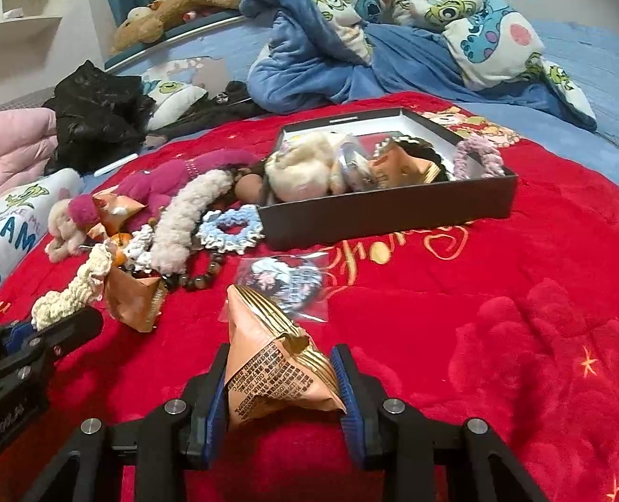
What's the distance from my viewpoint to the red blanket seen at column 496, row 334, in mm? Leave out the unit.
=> 124
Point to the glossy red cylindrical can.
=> not in this picture
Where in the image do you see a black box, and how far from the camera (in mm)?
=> column 388, row 215, 207 mm
